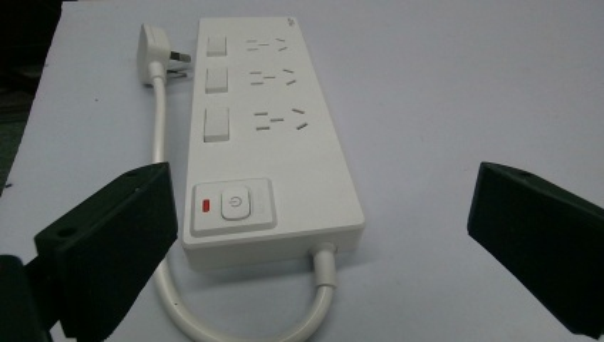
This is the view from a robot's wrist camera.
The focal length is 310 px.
Q1. Depth of the plug from the viewer? Answer in inches. Not visible? Then just say "missing".
A1. 8 in

Q2. Point to the power button. Not visible? Then just say "missing".
A2. (234, 205)

Q3. camera to the strip @ (271, 143) distance pls
Answer in inches. Not visible? Then just say "missing".
A3. 7 in

